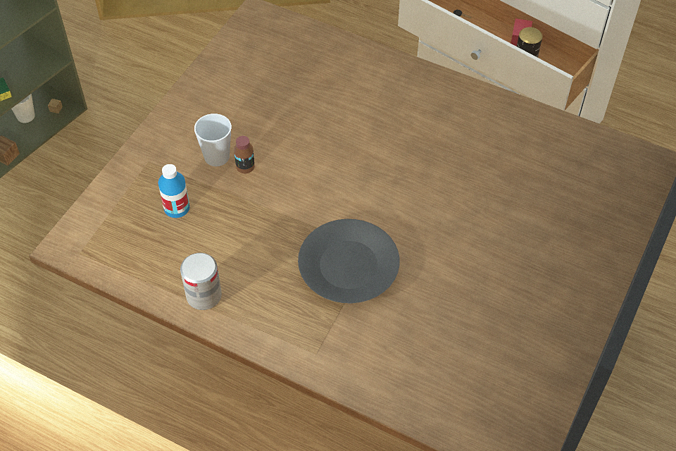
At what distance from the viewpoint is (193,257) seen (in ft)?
6.804

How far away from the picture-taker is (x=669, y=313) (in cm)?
287.4

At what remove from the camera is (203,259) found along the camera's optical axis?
207.1 centimetres

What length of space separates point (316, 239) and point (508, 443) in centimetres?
59.4

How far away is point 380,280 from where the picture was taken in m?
2.160

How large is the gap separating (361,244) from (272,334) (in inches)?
11.33

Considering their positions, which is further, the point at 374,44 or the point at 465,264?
the point at 374,44

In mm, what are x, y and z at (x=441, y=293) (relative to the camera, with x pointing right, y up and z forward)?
(218, -142, 2157)

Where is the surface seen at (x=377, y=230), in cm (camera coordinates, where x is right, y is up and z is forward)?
(8.5, -1.1, 222.6)

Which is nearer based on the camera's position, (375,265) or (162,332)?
(375,265)

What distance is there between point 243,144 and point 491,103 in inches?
24.46

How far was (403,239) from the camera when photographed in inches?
88.08

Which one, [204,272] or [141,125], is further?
[141,125]

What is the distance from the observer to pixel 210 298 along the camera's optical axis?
2.099 meters

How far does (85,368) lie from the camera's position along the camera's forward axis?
276.6 centimetres

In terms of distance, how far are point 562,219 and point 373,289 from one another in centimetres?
46.5

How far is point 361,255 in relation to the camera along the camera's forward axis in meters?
2.207
